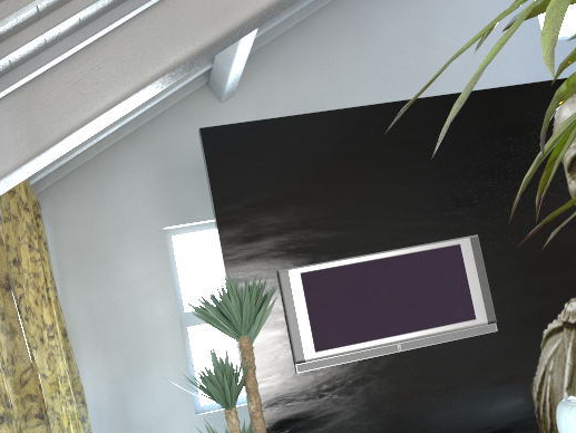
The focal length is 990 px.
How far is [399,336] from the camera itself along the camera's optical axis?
621 centimetres

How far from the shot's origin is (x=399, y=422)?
617cm

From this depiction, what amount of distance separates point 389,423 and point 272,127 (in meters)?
2.01

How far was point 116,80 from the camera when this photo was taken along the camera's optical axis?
4.62 meters

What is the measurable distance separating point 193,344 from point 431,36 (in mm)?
3286

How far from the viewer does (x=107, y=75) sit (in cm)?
462

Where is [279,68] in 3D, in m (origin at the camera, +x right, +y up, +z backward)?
(-0.07, 1.22, -8.19)

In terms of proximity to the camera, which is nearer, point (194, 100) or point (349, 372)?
point (349, 372)

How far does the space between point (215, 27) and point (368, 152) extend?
1.97 metres

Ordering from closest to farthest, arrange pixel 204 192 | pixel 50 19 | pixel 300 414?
pixel 50 19 < pixel 300 414 < pixel 204 192

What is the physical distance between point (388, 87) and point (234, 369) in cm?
401

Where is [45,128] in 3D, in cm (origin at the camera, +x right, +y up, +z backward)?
(-108, 39, -453)

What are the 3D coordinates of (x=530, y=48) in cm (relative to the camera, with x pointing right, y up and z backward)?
(215, 149, -858)

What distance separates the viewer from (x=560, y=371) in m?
6.39

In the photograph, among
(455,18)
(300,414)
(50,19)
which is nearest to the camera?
(50,19)

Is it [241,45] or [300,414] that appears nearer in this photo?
[300,414]

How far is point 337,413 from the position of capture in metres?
6.12

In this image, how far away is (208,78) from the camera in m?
7.99

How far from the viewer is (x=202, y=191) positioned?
312 inches

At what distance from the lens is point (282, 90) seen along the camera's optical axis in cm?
816

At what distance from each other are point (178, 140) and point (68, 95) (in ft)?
11.1

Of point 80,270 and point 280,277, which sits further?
point 80,270

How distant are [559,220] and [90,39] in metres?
3.28
